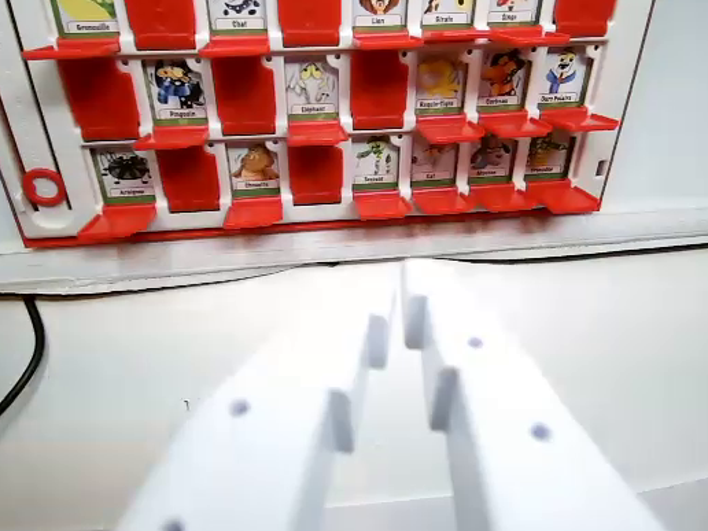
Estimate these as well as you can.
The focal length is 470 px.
How far away does pixel (x=447, y=85) sit from the point where this was shot? Round it. -> approximately 23 centimeters
How far away does the card at (x=493, y=158) sit from the point where this was shot? Round it. -> approximately 26 centimeters
How far away does pixel (x=412, y=61) sit from the point where this was shot? Round it. -> approximately 22 centimeters
How far away does pixel (x=406, y=393) sit from the point where this was shot? Round it. -> approximately 26 centimeters
